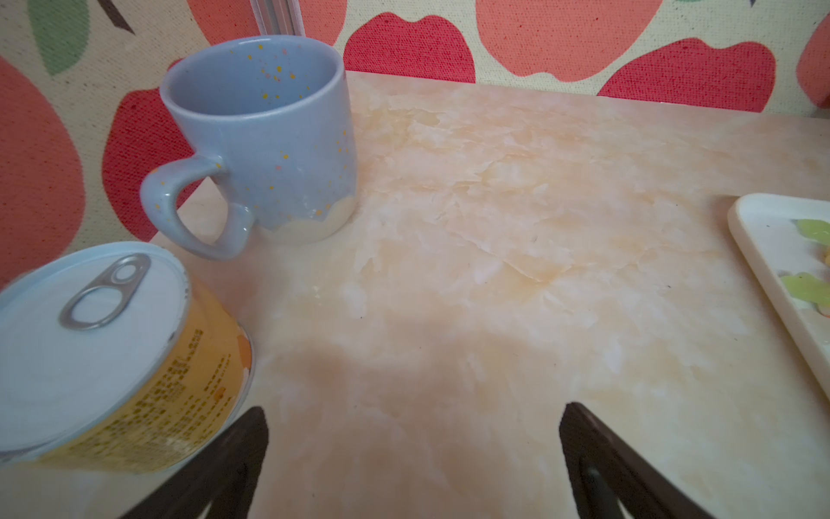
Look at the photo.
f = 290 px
Query: What forward distance along the gripper's pointing direction separates the fingertips from the blue mug near (265, 135), in cm? Digits only.
Result: 7.9
Query: State the up/down offset of the blue mug near (265, 135) from the gripper's pointing line in the end effector's frame. Measure in cm. Digits only. Use signs: + is down.
Result: -7.4
Query: need to line up on the yellow can near (103, 350), how much each way
Measure in cm. Digits only. Positive means right and down.
Result: [-10.7, -1.4]
